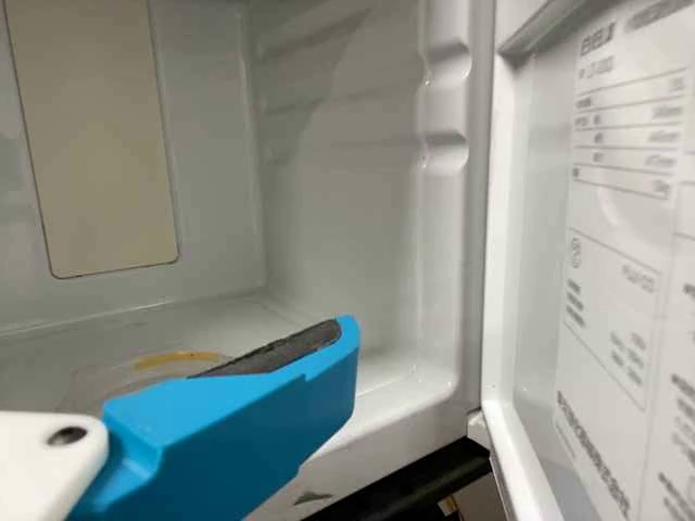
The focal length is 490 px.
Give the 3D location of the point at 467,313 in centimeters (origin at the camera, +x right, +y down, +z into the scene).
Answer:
(6.7, 3.0, 27.2)

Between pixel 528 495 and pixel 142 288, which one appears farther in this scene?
pixel 142 288

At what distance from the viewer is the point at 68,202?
35.9 centimetres

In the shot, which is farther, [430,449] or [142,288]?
[142,288]

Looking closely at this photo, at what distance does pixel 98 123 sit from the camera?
0.357 m

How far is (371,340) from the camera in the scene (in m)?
0.338

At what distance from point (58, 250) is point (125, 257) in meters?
0.046

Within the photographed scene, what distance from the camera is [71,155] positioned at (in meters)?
0.353

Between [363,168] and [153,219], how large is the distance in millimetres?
181

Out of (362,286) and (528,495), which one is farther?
(362,286)

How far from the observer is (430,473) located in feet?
0.897

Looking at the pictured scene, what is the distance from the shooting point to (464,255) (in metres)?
0.265

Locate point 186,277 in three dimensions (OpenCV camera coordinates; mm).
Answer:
(-137, 15, 418)

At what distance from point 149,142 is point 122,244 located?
0.082m

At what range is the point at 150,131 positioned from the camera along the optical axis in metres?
0.375

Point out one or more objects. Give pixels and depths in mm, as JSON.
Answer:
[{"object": "white cabinet", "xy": [338, 195], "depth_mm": 346}]

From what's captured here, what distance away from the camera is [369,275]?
0.331 metres
